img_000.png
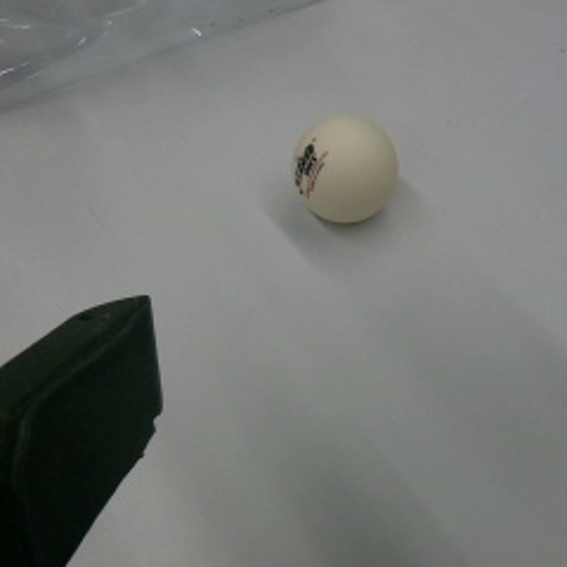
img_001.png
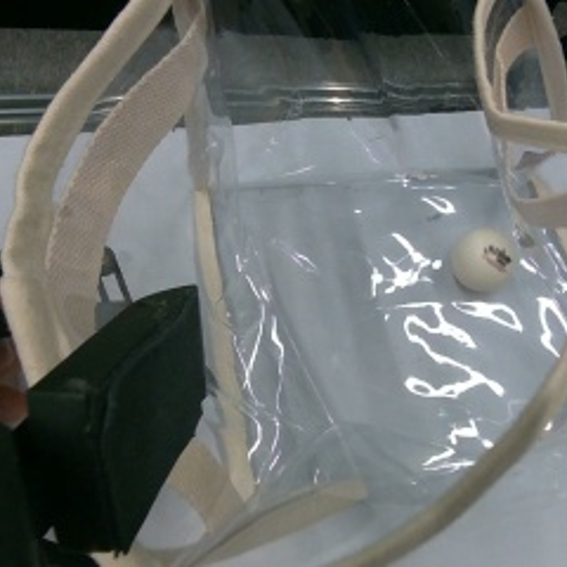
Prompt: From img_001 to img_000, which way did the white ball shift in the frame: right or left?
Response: Left

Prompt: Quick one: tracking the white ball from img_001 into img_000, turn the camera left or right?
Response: Left

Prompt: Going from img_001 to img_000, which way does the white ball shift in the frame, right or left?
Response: Left

